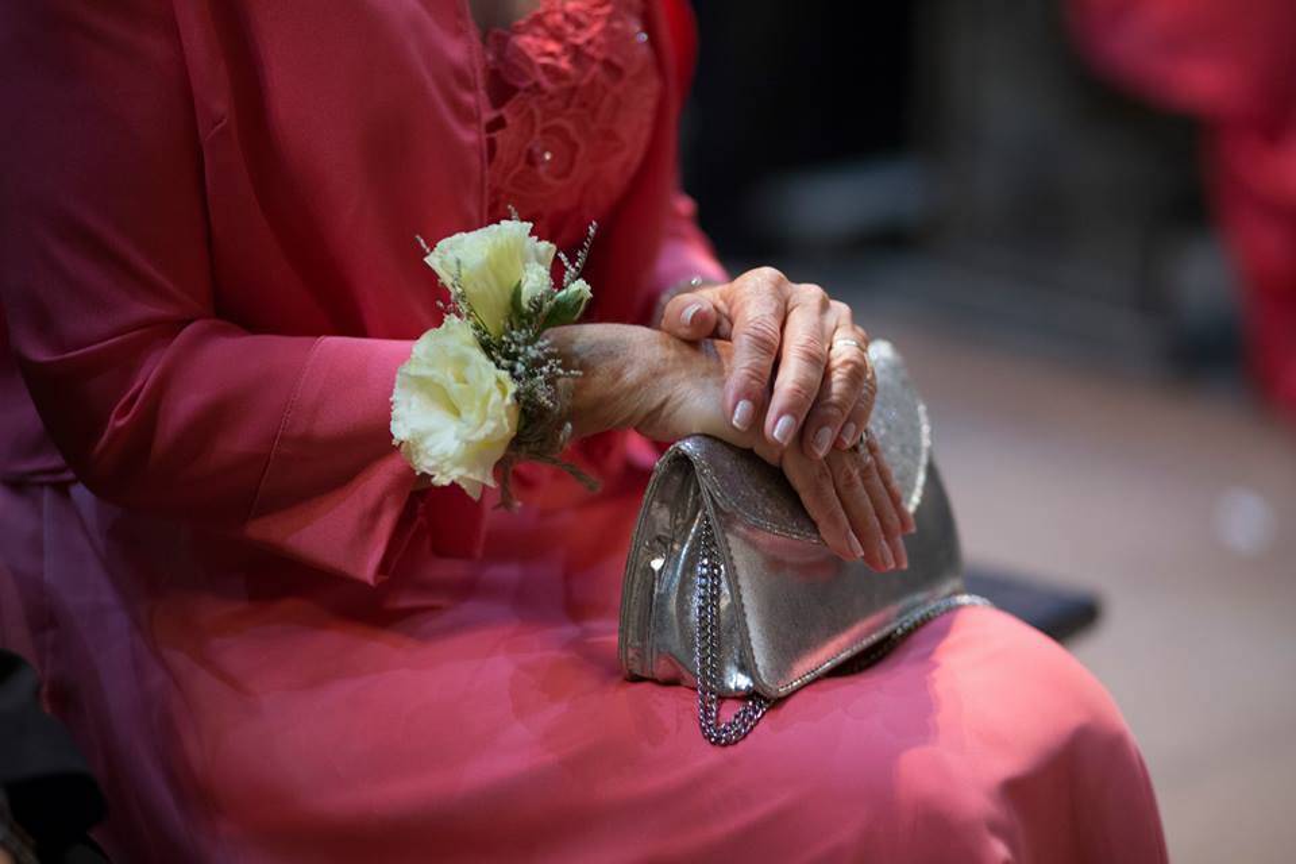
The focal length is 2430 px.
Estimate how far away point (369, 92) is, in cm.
131.4
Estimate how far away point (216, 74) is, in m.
1.275
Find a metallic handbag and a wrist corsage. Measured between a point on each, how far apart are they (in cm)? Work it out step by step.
Metallic handbag: pixel (778, 571), depth ≈ 131.0 cm
Wrist corsage: pixel (492, 362), depth ≈ 124.3 cm
Gap across the image ≈ 18.6 cm
Depth gap = 131.0 − 124.3 = 6.7 cm
Total distance = √(gap across the image² + depth gap²) = √(18.6² + 6.7²) = 19.8 cm
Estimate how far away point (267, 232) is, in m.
1.315
